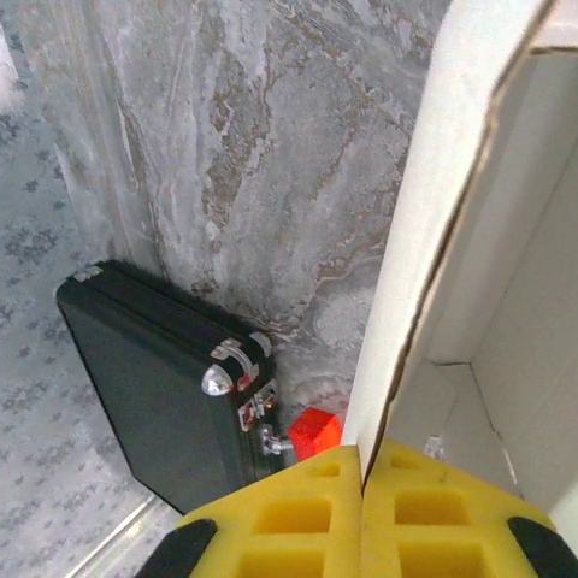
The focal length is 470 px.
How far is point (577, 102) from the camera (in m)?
0.166
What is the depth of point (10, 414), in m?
0.524
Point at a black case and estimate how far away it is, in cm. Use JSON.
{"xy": [147, 340], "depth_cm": 35.9}
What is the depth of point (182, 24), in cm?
26.4
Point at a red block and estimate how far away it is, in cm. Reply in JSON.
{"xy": [316, 430], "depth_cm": 36.8}
